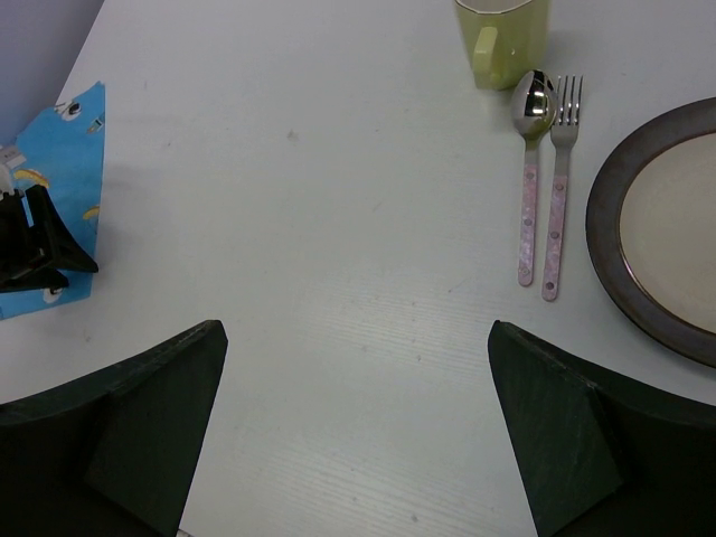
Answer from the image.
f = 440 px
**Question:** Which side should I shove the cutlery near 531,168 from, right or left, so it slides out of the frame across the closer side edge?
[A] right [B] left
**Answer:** [B]

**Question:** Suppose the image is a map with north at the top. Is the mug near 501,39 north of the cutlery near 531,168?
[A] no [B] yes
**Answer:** [B]

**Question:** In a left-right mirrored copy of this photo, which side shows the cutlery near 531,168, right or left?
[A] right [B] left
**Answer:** [B]

